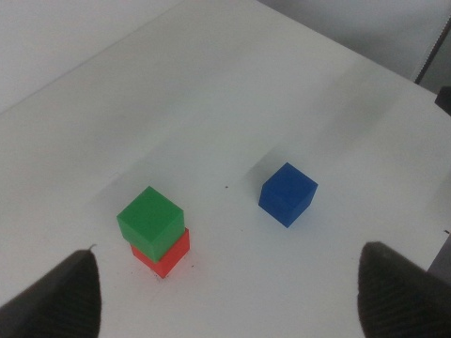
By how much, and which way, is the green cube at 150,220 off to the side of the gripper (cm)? Left 6.9 cm
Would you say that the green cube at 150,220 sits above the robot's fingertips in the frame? Yep
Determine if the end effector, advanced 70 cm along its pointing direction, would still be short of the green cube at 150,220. Nope
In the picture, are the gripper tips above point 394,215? Nope
